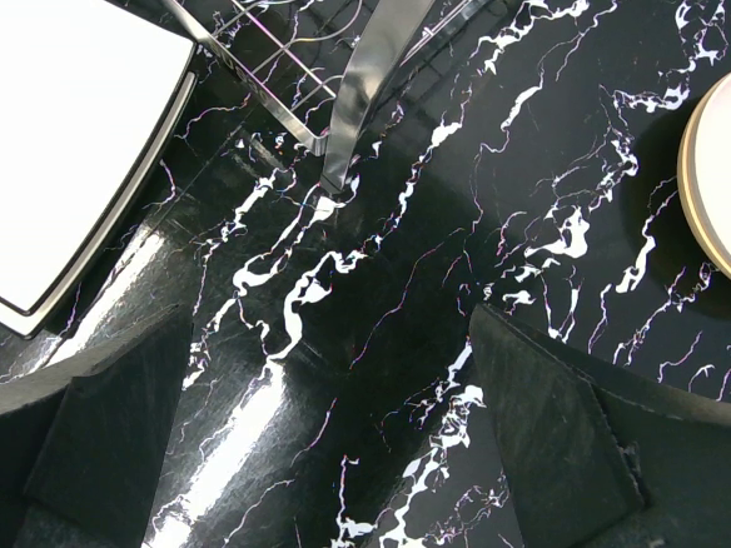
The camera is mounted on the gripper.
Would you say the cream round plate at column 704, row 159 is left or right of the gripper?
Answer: Right
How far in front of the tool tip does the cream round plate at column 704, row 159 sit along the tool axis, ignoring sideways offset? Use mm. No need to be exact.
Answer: 192 millimetres
